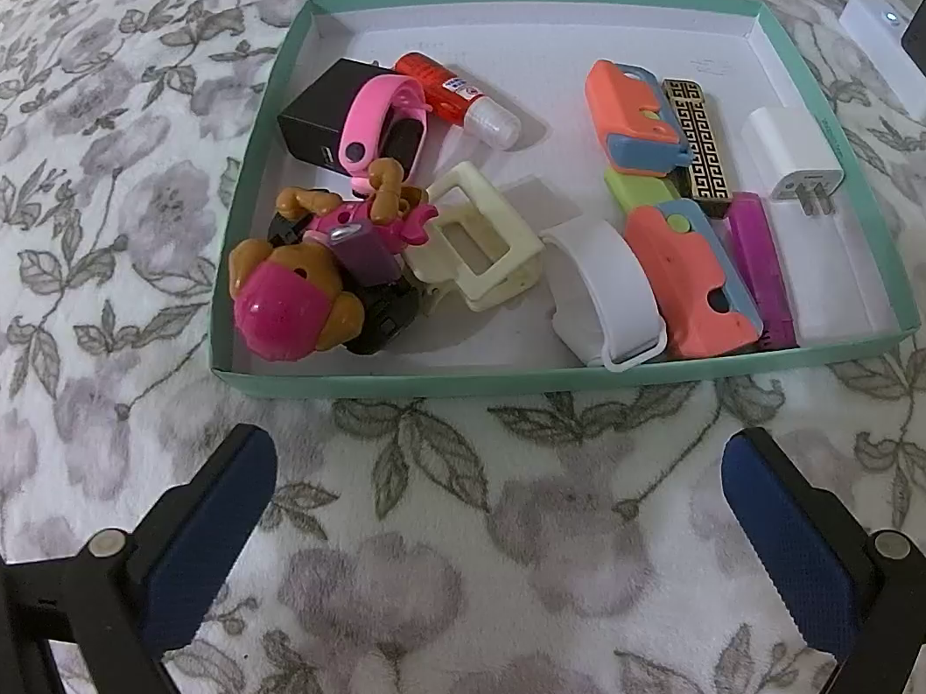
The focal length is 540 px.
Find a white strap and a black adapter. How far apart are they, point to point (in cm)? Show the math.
White strap: at (604, 303), depth ≈ 16.6 cm
Black adapter: at (315, 115), depth ≈ 23.0 cm
Gap across the image ≈ 14.2 cm
Depth gap = 23.0 - 16.6 = 6.4 cm
Distance = sqrt(gap across the image^2 + depth gap^2) = sqrt(14.2^2 + 6.4^2) = 15.6 cm
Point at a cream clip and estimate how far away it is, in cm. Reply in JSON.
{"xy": [481, 250], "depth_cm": 20.9}
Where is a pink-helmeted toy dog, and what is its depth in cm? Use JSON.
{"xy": [298, 290], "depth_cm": 15.9}
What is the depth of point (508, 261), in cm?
19.5
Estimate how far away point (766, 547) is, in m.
0.082
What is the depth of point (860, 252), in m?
0.223
